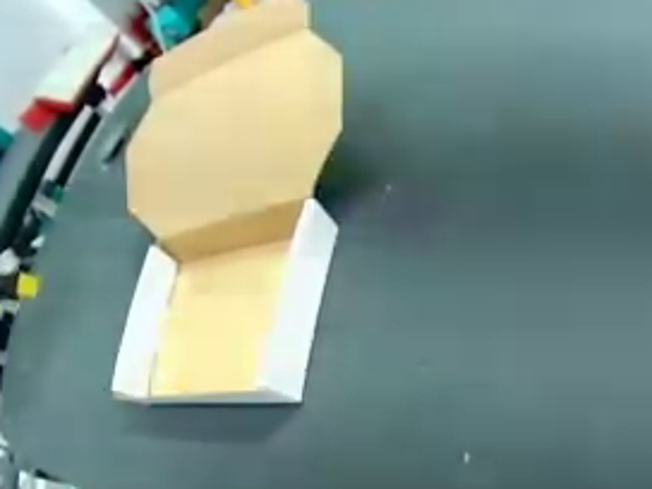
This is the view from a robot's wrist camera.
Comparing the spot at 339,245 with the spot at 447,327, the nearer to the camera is the spot at 447,327.
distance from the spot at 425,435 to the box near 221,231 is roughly 10.0 inches
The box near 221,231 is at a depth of 17.4 inches.
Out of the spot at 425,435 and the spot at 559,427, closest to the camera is the spot at 559,427.
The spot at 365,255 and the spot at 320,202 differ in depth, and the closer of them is the spot at 365,255.
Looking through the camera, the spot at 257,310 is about 16.2 inches away.
